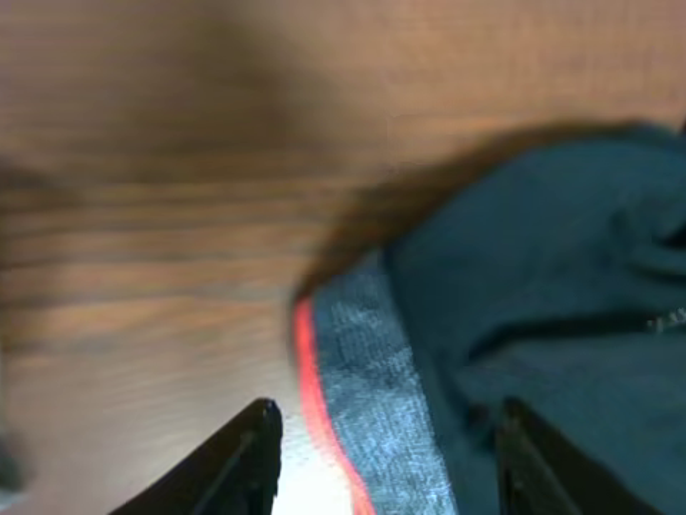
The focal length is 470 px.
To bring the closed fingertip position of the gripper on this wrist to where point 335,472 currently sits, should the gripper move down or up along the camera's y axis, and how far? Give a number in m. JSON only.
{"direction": "down", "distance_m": 0.060}

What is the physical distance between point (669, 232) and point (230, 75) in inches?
9.19

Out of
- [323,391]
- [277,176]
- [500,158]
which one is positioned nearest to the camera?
[323,391]

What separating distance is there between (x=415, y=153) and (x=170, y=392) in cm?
14.9

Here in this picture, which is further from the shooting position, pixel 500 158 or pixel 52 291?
pixel 500 158

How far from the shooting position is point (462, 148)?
0.224 meters

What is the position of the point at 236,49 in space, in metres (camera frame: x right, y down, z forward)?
(-0.046, -0.091, 0.206)

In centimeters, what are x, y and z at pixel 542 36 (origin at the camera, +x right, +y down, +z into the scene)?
(10.5, -11.7, 23.6)

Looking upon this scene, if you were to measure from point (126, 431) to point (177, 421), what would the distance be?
0.019 m

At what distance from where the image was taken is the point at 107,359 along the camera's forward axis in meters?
0.189

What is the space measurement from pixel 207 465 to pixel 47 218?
16.1 centimetres

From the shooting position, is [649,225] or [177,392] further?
[649,225]

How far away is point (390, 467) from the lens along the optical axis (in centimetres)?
17.5

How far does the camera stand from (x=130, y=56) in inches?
7.80

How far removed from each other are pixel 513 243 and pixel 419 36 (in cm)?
11.1

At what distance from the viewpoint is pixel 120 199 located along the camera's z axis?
0.194 m

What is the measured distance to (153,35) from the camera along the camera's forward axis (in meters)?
0.200

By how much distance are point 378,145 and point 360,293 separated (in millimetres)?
75

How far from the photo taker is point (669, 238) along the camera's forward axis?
0.233 meters

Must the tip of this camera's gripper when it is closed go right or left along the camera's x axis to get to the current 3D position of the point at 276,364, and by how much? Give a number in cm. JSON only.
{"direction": "left", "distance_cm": 3.5}

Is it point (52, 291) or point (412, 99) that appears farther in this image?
point (412, 99)

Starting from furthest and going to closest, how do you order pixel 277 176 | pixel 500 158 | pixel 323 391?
pixel 500 158 → pixel 277 176 → pixel 323 391

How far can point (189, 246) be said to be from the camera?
19.8cm

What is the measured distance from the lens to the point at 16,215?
0.187 m

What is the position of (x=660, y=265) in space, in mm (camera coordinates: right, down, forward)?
(169, 4, 232)

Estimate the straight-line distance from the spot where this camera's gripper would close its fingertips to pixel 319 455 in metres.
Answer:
0.120

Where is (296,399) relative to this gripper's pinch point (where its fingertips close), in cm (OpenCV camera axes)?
(-2.7, 2.7, 10.7)
